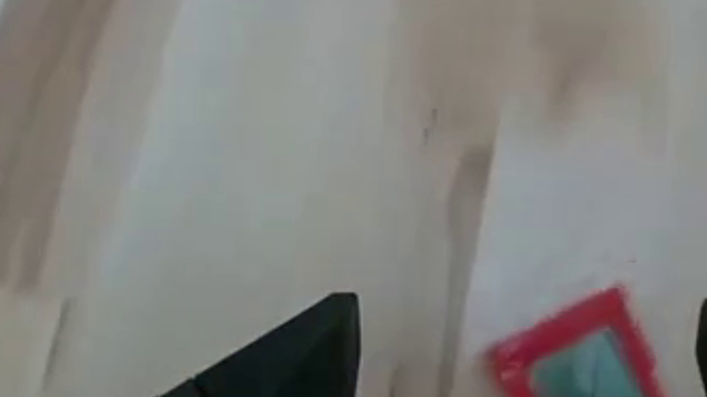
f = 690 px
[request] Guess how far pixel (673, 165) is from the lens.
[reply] 173 mm
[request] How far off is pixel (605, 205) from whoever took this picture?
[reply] 172 mm
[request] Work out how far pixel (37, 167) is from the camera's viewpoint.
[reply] 187 mm
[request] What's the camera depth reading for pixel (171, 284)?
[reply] 177 mm
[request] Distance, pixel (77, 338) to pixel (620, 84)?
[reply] 151 mm
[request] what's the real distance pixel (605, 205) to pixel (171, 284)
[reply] 110 mm
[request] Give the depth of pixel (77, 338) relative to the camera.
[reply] 175 mm
